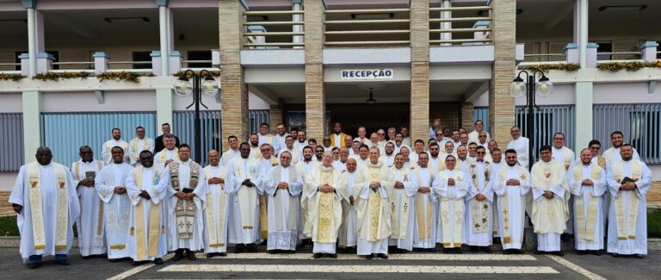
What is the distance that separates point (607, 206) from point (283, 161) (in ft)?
18.9

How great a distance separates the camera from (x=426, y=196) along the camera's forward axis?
9.07 m

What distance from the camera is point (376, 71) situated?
12266mm

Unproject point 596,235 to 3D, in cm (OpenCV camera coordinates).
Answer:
(452, 162, 877)

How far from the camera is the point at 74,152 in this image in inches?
661

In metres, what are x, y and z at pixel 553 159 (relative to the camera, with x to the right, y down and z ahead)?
(3.86, 0.34, 8.94)

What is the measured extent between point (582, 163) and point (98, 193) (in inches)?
323

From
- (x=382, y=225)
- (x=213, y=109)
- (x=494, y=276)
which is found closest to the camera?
(x=494, y=276)

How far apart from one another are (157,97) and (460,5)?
33.6 ft

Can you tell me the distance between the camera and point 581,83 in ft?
51.0

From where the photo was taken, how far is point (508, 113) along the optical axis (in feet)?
39.0

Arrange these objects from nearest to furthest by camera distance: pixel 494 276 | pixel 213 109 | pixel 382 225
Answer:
1. pixel 494 276
2. pixel 382 225
3. pixel 213 109

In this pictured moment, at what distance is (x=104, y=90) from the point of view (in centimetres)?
1670

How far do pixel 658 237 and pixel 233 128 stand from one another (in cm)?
896

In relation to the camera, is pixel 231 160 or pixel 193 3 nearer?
pixel 231 160

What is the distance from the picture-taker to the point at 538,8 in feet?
57.4

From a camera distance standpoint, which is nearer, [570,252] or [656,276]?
[656,276]

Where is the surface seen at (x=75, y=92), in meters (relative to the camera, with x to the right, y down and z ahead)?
(-8.34, -1.55, 16.89)

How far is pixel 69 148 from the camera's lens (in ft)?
55.2

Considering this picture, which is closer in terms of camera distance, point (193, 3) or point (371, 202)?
point (371, 202)

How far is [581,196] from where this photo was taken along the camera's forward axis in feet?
29.2

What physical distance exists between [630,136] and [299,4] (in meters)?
10.9

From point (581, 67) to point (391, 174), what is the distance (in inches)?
393
